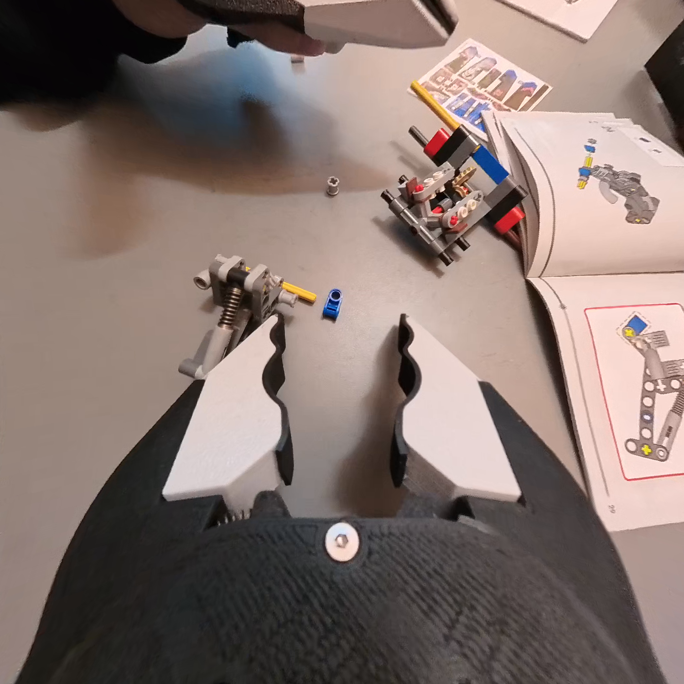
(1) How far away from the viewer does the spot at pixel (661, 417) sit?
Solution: Roughly 148 mm
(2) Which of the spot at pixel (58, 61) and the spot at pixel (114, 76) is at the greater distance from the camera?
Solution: The spot at pixel (114, 76)
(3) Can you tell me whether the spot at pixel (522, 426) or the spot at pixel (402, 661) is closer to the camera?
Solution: The spot at pixel (402, 661)
